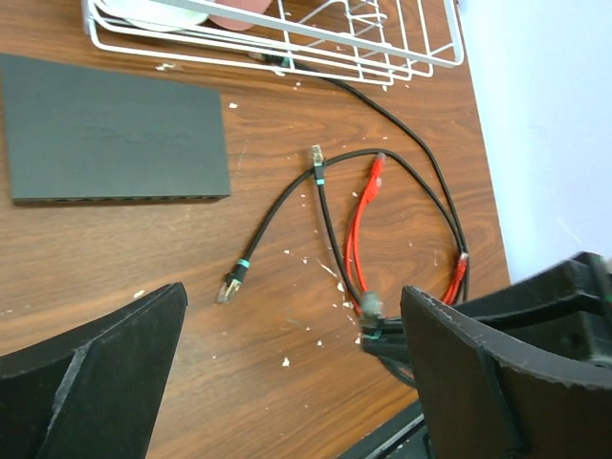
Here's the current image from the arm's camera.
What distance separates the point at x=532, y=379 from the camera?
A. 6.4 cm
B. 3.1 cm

A

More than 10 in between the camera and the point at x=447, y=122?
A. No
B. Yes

B

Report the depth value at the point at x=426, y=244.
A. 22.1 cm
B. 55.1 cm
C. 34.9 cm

B

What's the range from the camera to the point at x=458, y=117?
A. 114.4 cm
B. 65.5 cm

B

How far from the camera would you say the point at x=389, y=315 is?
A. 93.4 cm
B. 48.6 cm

B

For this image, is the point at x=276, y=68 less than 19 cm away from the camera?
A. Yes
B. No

B

